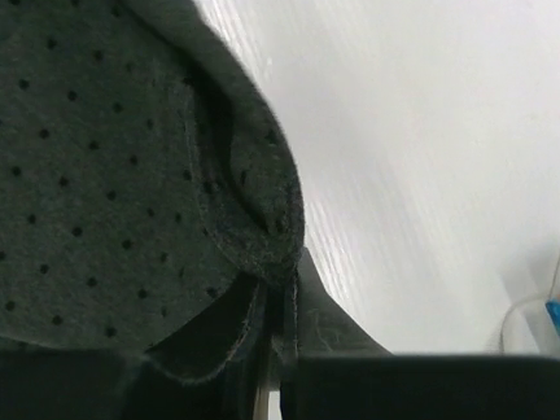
camera distance difference the point at (287,3) vs the point at (11,232) ... 52 millimetres.
camera range to the point at (237,283) ... 114 millimetres.
the point at (298,23) depth estimate ... 290 millimetres.
